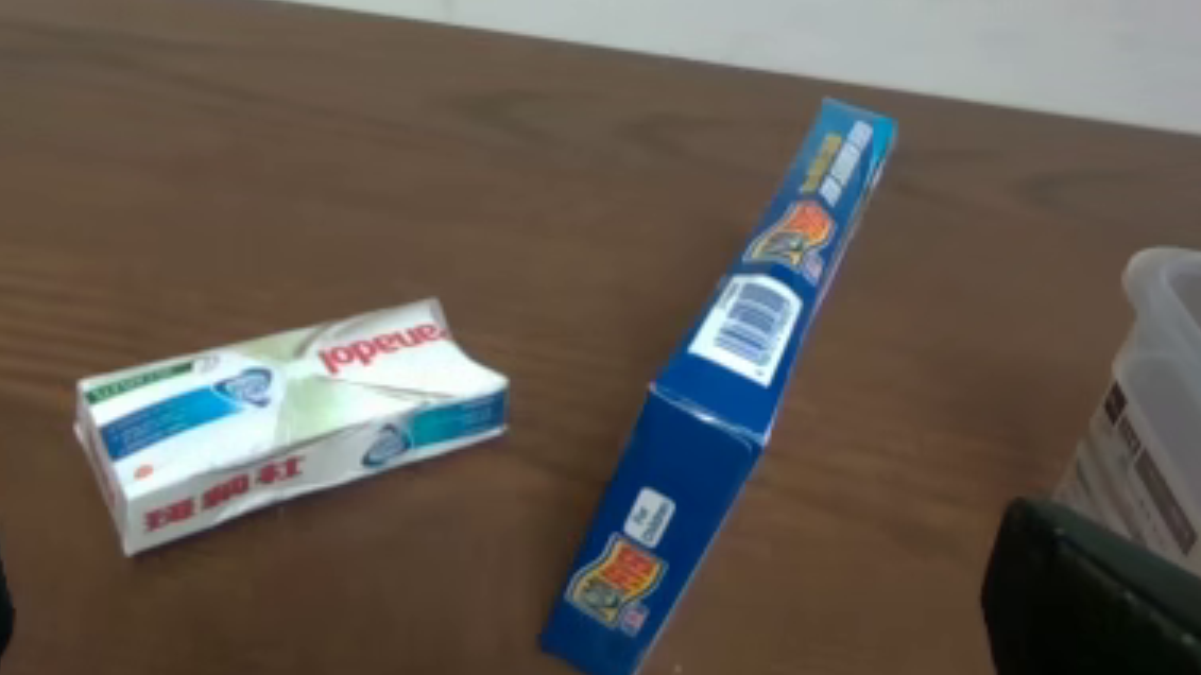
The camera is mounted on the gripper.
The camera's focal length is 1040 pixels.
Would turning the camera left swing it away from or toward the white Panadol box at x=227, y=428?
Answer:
toward
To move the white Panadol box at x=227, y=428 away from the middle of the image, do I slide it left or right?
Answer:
left
